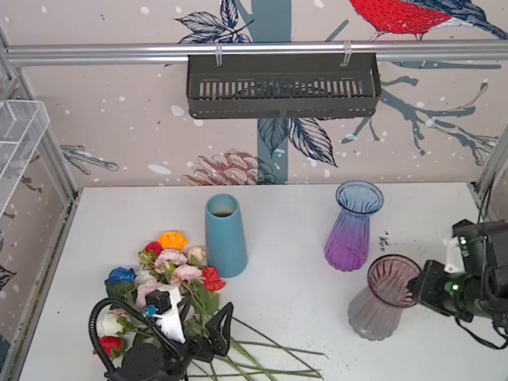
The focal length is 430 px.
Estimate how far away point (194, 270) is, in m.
0.95
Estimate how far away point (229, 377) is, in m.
0.89
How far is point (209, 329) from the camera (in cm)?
69.6
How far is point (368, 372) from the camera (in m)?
0.90
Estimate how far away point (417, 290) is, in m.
0.65
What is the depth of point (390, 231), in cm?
114.4
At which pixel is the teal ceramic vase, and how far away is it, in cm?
(228, 242), 93.3 cm
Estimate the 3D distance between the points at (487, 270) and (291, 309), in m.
0.53
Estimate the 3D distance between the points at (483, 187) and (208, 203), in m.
0.85
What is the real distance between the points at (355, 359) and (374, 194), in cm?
35.6
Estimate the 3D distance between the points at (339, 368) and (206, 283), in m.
0.34
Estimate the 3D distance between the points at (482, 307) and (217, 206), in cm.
56.7
